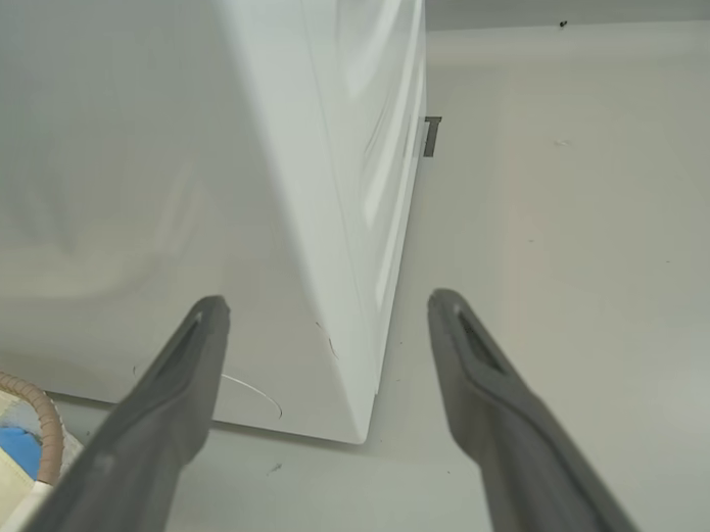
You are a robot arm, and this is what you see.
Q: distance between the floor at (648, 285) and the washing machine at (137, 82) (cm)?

49.3 centimeters

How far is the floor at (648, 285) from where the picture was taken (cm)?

49.6 centimeters

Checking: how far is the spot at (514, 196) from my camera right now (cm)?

59.2 centimeters

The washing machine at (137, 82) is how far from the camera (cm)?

15.8 centimeters

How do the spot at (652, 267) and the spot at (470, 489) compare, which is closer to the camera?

the spot at (470, 489)

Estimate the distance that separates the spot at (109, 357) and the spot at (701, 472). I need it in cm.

45.2 centimeters

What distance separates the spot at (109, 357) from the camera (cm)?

35.1 centimeters

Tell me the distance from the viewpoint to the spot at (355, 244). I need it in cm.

30.4 centimeters

